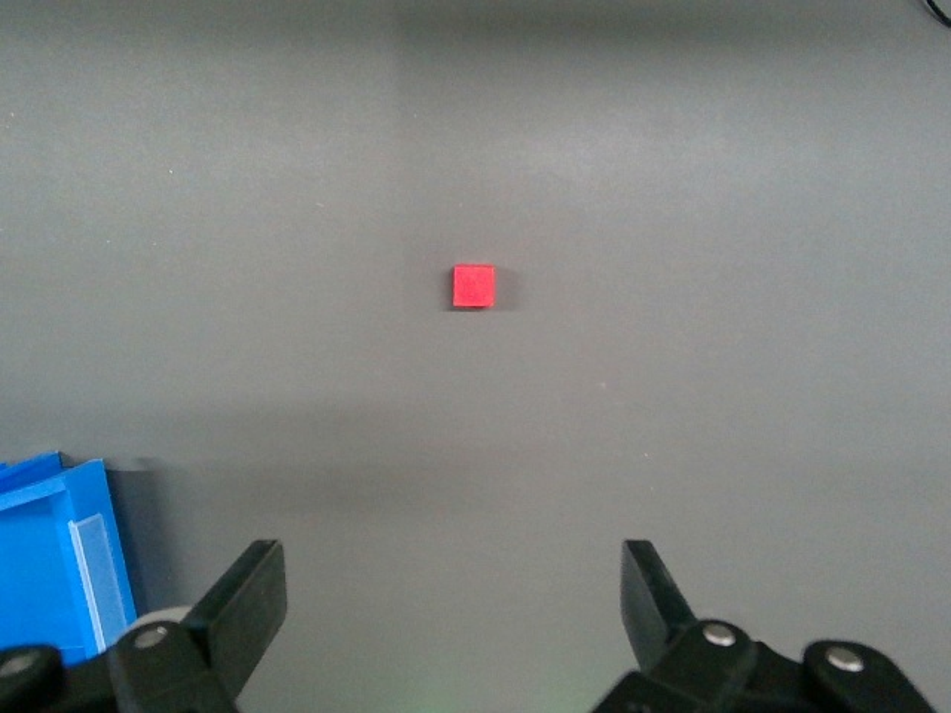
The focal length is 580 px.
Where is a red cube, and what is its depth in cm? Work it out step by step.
Position in the image: (473, 281)
Opposite edges: (474, 265), (474, 308)
Span in pixels = 308 - 265 = 43 px
True span ≈ 4.0 cm
Depth = focal length × true span / span in pixels = 580 × 4.0 / 43 = 54.0 cm
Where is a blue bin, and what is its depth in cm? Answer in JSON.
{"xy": [64, 578], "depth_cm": 57.0}
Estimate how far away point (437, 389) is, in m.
0.570
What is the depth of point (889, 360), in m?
0.561
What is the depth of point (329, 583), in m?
0.613
